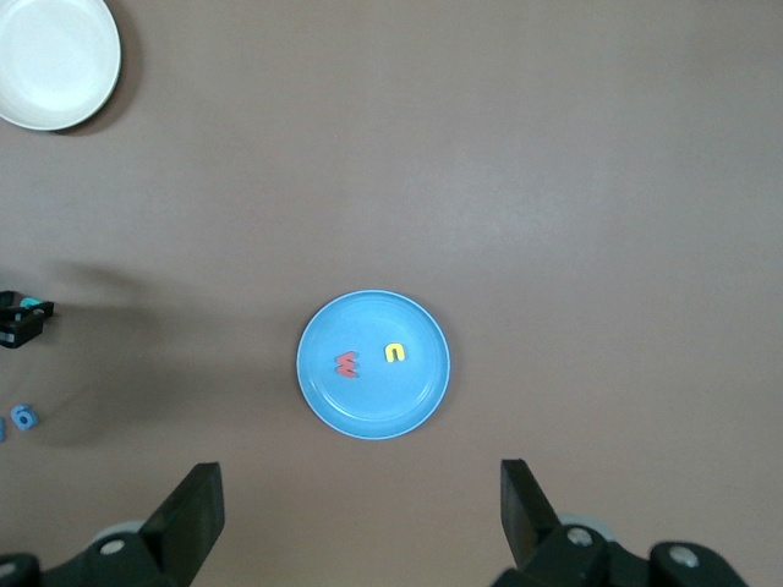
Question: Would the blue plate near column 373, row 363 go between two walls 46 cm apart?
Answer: yes

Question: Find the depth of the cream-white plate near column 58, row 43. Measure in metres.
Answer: From the viewpoint of this photo, the cream-white plate near column 58, row 43 is 0.599 m away.

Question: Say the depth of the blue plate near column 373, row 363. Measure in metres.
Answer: In camera coordinates, the blue plate near column 373, row 363 has a depth of 0.629 m.

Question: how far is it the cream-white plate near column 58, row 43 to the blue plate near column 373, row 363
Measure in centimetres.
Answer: The distance of the cream-white plate near column 58, row 43 from the blue plate near column 373, row 363 is about 57.7 cm.

